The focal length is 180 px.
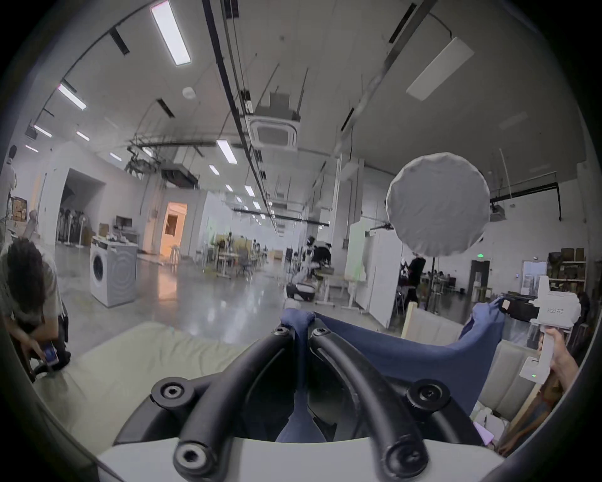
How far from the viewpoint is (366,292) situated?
3.849m

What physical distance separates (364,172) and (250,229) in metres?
5.448

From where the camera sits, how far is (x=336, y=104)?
394.3cm

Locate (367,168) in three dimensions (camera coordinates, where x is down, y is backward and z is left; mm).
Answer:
(-3110, -6868, -2820)

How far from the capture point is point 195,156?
6.357 m

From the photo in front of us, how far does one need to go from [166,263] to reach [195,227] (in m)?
1.968

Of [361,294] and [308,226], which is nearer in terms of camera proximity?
[361,294]

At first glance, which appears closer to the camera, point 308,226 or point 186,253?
point 186,253

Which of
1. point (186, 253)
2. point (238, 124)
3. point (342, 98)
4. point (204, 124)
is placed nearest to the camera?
point (238, 124)

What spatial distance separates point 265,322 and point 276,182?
7.222 m

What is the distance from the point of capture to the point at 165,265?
4.582 m

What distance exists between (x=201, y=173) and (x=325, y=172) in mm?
5470

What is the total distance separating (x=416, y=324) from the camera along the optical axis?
3.483 ft

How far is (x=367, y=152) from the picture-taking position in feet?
19.336

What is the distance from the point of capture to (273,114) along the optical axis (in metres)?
2.622

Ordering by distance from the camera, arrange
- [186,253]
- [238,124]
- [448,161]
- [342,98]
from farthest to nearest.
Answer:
1. [186,253]
2. [342,98]
3. [238,124]
4. [448,161]

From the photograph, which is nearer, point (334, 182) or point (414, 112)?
point (414, 112)

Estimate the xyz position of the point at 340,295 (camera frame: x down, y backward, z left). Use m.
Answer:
(1.583, -5.014, -1.136)

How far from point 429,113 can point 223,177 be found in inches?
324.31

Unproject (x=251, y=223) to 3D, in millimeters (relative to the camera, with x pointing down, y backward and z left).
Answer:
(-815, -7643, 2171)

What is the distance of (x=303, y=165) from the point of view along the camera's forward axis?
294.22 inches

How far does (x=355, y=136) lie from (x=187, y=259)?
7586 millimetres

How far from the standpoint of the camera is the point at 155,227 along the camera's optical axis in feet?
18.815
